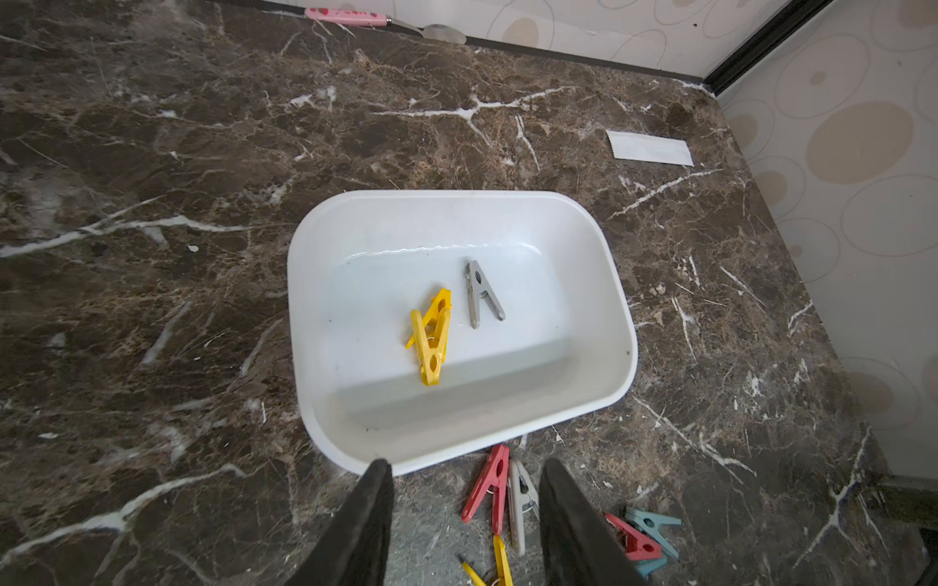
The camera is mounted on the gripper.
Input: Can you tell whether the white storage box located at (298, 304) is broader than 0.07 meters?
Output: yes
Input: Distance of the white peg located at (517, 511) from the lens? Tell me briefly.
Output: 0.243 meters.
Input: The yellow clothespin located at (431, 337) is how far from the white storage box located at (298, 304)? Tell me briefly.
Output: Estimated: 0.103 meters.
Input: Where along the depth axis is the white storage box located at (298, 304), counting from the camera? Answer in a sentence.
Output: The camera is 0.183 meters from the white storage box located at (298, 304).
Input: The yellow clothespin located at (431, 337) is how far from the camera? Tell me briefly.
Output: Roughly 0.256 meters.
